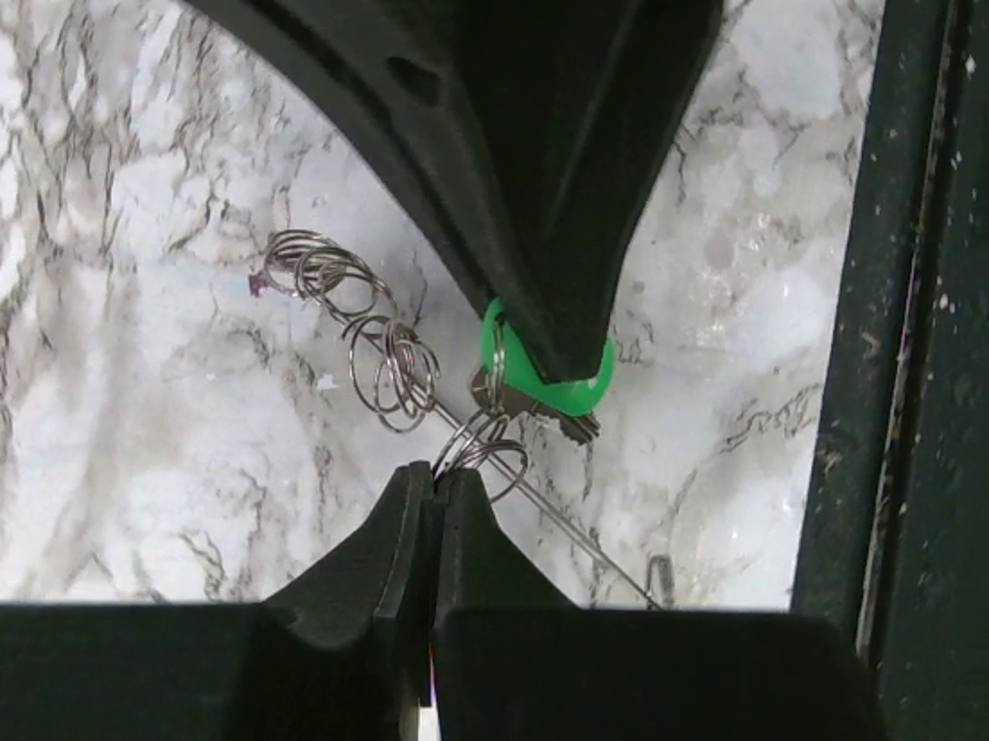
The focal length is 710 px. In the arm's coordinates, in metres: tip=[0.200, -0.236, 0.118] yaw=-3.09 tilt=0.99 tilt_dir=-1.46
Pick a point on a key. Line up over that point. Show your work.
Key: at (516, 404)
Where the gripper would land: (481, 483)
Gap right in the picture: about 0.016 m
Gap up in the picture: about 0.018 m
Picture right, in the arm's axes = (cos(yaw), sin(yaw)) = (cos(-3.09), sin(-3.09)) = (-0.999, -0.052)
Picture up, in the arm's axes = (-sin(yaw), cos(yaw)) = (0.052, -0.999)
Move = gap right * picture right + gap up * picture up = 0.016 * (-0.999, -0.052) + 0.018 * (0.052, -0.999) = (-0.015, -0.019) m
New position = tip + move = (0.200, -0.236) + (-0.015, -0.019) = (0.185, -0.255) m
Length of the move = sqrt((-0.015)^2 + (-0.019)^2) = 0.024 m
Lined up before the move (within 0.02 m)? 0.024 >= 0.02, so no
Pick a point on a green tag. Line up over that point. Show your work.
Green tag: at (577, 397)
Where the gripper would land: (481, 483)
Gap right in the picture: about 0.030 m
Gap up in the picture: about 0.020 m
Picture right, in the arm's axes = (cos(yaw), sin(yaw)) = (cos(-3.09), sin(-3.09)) = (-0.999, -0.052)
Picture up, in the arm's axes = (-sin(yaw), cos(yaw)) = (0.052, -0.999)
Move = gap right * picture right + gap up * picture up = 0.030 * (-0.999, -0.052) + 0.020 * (0.052, -0.999) = (-0.029, -0.022) m
New position = tip + move = (0.200, -0.236) + (-0.029, -0.022) = (0.171, -0.258) m
Length of the move = sqrt((-0.029)^2 + (-0.022)^2) = 0.036 m
Lined up before the move (within 0.02 m)? 0.036 >= 0.02, so no
